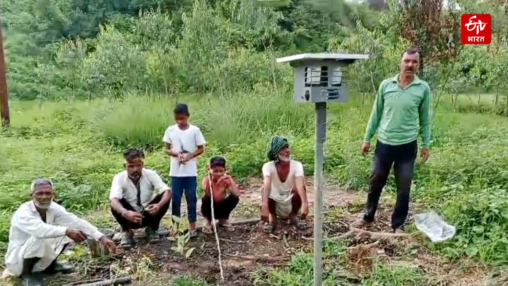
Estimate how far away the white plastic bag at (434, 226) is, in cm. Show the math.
Endpoints: (416, 213), (449, 239)
Real span ~ 32.0 cm
Span in the image = sqrt((449 - 416)**2 + (239 - 213)**2) = 42 px
Focal length ~ 520 px
Depth = focal length * real span / span in the image = 520 * 32.0 / 42 = 396.2 cm
